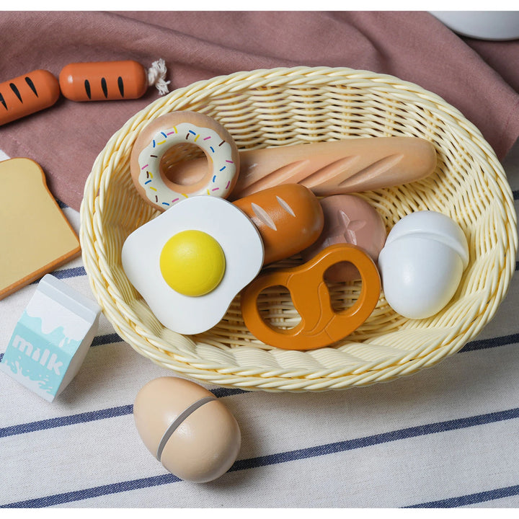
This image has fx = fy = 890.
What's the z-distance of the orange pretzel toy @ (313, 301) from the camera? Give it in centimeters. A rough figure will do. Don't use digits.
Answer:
Forty-four centimetres.
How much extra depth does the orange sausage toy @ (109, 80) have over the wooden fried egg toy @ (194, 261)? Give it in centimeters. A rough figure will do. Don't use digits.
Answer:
Seven centimetres.
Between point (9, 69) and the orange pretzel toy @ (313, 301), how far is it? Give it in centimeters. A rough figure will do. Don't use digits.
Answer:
Twenty-two centimetres.
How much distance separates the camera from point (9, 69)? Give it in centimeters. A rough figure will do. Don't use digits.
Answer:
Fifty-one centimetres.
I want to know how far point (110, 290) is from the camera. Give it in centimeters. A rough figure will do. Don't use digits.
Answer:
Forty-two centimetres.
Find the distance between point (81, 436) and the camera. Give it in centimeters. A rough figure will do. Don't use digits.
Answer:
Forty-six centimetres.
